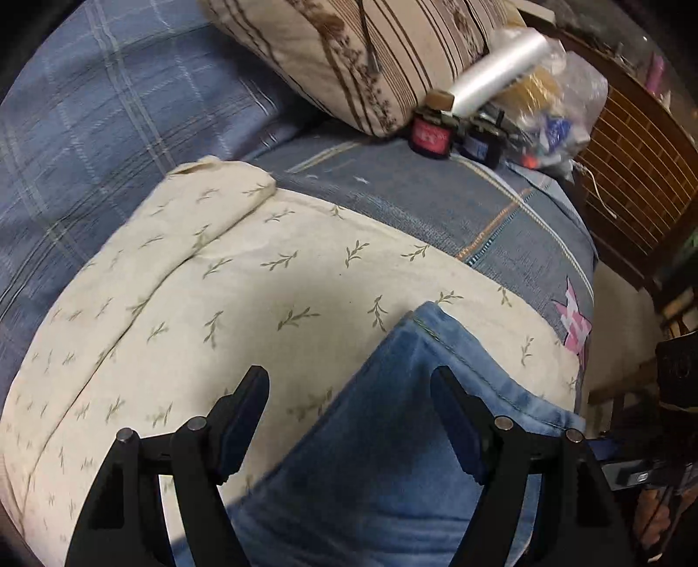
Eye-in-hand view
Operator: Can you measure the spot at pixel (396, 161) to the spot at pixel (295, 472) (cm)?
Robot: 30.5 cm or so.
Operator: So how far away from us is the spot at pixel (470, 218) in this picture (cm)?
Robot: The camera is 22.9 cm from the spot at pixel (470, 218).
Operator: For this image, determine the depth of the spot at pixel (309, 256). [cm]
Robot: Roughly 19.1 cm.
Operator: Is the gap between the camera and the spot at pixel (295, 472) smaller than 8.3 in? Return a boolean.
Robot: True
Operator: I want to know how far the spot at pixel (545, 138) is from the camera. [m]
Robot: Looks like 0.244 m.
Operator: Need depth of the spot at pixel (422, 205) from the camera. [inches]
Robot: About 9.1 in.
